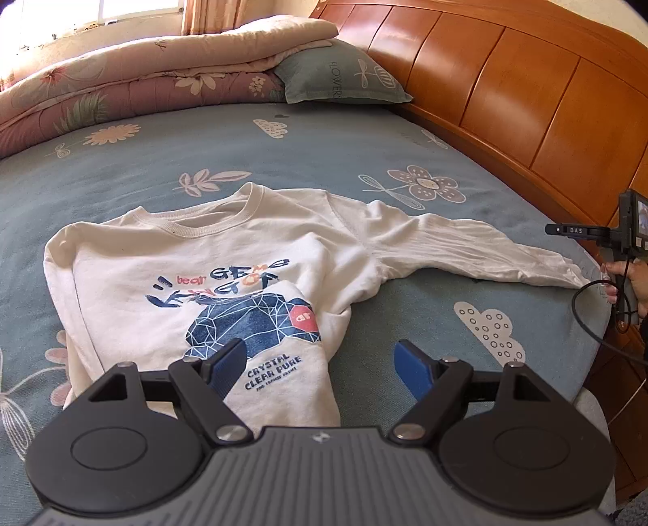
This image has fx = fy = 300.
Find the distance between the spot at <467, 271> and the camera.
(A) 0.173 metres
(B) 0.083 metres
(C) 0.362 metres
(C)
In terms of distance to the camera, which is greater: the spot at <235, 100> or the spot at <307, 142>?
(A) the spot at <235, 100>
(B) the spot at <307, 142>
(A)
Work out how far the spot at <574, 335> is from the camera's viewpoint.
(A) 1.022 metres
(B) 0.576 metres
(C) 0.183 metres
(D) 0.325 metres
(D)
